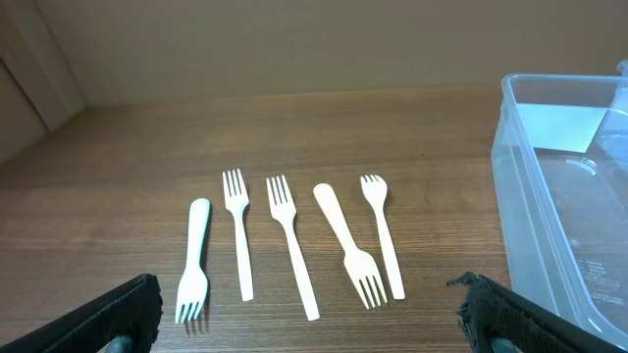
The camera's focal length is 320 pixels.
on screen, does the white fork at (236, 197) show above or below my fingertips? above
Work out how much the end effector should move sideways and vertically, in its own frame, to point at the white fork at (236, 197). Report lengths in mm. 92 left, then 115 down
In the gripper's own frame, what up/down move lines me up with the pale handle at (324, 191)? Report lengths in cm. 10.6 down
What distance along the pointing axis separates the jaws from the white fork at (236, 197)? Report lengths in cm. 25.6
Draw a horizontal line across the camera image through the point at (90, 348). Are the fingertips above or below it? above
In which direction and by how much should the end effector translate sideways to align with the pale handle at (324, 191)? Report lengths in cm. 1.1 right
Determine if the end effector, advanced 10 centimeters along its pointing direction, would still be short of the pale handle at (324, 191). yes
